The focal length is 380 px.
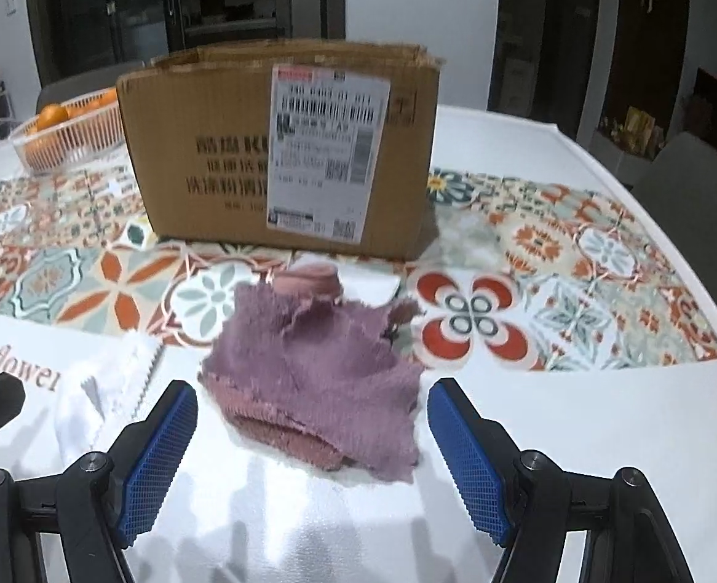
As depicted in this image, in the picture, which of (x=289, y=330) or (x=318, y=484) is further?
(x=289, y=330)

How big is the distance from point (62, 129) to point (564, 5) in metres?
3.488

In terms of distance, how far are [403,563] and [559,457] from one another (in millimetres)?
108

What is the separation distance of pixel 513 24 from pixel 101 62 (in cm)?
328.5

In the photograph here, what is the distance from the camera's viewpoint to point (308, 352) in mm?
206

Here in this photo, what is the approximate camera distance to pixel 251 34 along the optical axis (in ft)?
8.840

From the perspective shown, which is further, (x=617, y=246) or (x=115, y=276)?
(x=617, y=246)

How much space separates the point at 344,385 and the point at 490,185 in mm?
328

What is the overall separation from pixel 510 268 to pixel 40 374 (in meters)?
0.376

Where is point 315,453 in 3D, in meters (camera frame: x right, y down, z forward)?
(-0.019, 0.078, 0.170)

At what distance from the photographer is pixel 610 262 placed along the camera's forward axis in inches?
12.78

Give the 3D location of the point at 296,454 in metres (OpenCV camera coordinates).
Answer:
(-0.029, 0.081, 0.174)

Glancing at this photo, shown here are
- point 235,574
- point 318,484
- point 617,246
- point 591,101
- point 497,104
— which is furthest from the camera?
point 497,104

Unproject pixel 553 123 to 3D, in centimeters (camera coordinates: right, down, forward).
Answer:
(172.1, -140.9, 273.1)

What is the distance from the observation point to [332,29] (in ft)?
3.905

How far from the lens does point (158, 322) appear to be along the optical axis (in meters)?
0.239

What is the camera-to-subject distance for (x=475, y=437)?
9.0cm

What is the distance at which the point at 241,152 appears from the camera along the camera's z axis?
9.57 inches

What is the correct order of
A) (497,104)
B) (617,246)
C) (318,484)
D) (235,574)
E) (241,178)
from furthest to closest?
(497,104) → (617,246) → (241,178) → (318,484) → (235,574)

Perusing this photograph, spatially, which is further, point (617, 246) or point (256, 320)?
point (617, 246)

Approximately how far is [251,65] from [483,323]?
0.757 feet

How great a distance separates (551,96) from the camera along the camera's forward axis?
2676mm

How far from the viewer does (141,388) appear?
19.7 cm
